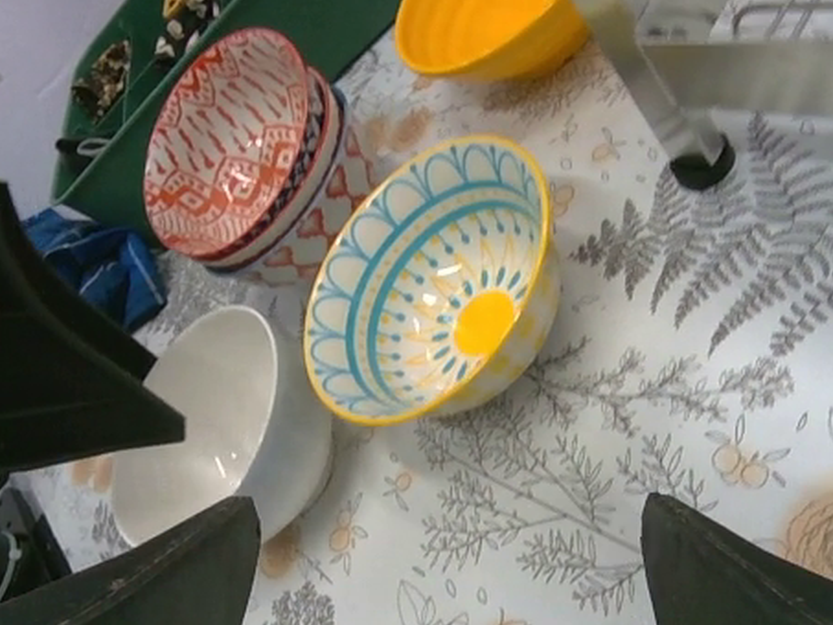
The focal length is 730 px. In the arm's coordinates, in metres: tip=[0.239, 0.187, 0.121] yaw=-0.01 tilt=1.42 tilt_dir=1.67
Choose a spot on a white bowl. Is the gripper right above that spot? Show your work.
White bowl: at (230, 374)
Spot straight below the gripper: (663, 617)
Gap right in the image ≈ -0.183 m
Gap up in the image ≈ 0.135 m
Image right, in the arm's axes = (cos(yaw), sin(yaw)) = (cos(-0.01), sin(-0.01)) = (1.000, -0.010)
Image up, in the arm's axes = (-sin(yaw), cos(yaw)) = (0.010, 1.000)
Move = gap right * image right + gap up * image up = -0.183 * (1.000, -0.010) + 0.135 * (0.010, 1.000) = (-0.182, 0.137) m
Goal = tip + move = (0.239, 0.187) + (-0.182, 0.137) = (0.057, 0.324) m
Length of the move = sqrt((-0.182)^2 + 0.137^2) = 0.228 m
Lined up (within 0.02 m)? 0.228 >= 0.02, so no
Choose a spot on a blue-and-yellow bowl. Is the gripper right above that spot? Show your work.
Blue-and-yellow bowl: at (431, 309)
Spot straight below the gripper: (663, 617)
Gap right in the image ≈ -0.082 m
Gap up in the image ≈ 0.147 m
Image right, in the arm's axes = (cos(yaw), sin(yaw)) = (cos(-0.01), sin(-0.01)) = (1.000, -0.010)
Image up, in the arm's axes = (-sin(yaw), cos(yaw)) = (0.010, 1.000)
Move = gap right * image right + gap up * image up = -0.082 * (1.000, -0.010) + 0.147 * (0.010, 1.000) = (-0.081, 0.148) m
Goal = tip + move = (0.239, 0.187) + (-0.081, 0.148) = (0.158, 0.335) m
Length of the move = sqrt((-0.081)^2 + 0.148^2) = 0.169 m
Lined up (within 0.02 m)? 0.169 >= 0.02, so no
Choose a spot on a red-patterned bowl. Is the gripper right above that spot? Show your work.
Red-patterned bowl: at (227, 136)
Spot straight below the gripper: (663, 617)
Gap right in the image ≈ -0.184 m
Gap up in the image ≈ 0.279 m
Image right, in the arm's axes = (cos(yaw), sin(yaw)) = (cos(-0.01), sin(-0.01)) = (1.000, -0.010)
Image up, in the arm's axes = (-sin(yaw), cos(yaw)) = (0.010, 1.000)
Move = gap right * image right + gap up * image up = -0.184 * (1.000, -0.010) + 0.279 * (0.010, 1.000) = (-0.181, 0.281) m
Goal = tip + move = (0.239, 0.187) + (-0.181, 0.281) = (0.058, 0.468) m
Length of the move = sqrt((-0.181)^2 + 0.281^2) = 0.334 m
Lined up (within 0.02 m)? 0.334 >= 0.02, so no
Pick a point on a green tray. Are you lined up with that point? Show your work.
Green tray: at (333, 11)
Spot straight below the gripper: (663, 617)
Gap right in the image ≈ -0.143 m
Gap up in the image ≈ 0.397 m
Image right, in the arm's axes = (cos(yaw), sin(yaw)) = (cos(-0.01), sin(-0.01)) = (1.000, -0.010)
Image up, in the arm's axes = (-sin(yaw), cos(yaw)) = (0.010, 1.000)
Move = gap right * image right + gap up * image up = -0.143 * (1.000, -0.010) + 0.397 * (0.010, 1.000) = (-0.139, 0.398) m
Goal = tip + move = (0.239, 0.187) + (-0.139, 0.398) = (0.100, 0.585) m
Length of the move = sqrt((-0.139)^2 + 0.398^2) = 0.422 m
Lined up (within 0.02 m)? 0.422 >= 0.02, so no
